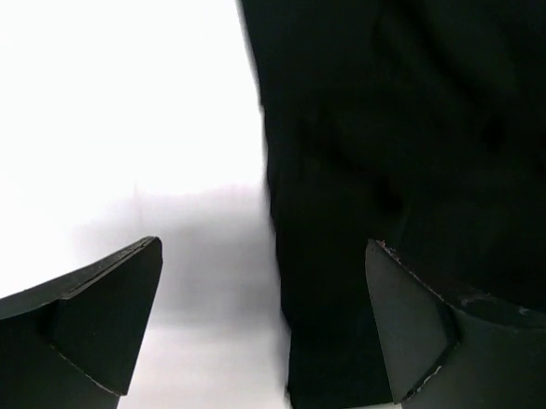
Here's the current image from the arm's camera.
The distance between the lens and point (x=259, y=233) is 0.256 meters.
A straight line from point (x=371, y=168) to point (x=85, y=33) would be 0.200 meters long.
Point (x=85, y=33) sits 0.225 meters from the camera.
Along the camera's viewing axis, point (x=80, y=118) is 0.232 meters out.
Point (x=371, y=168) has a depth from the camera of 0.244 meters.
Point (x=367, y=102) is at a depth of 0.238 meters.
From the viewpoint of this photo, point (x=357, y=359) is 0.264 meters away.
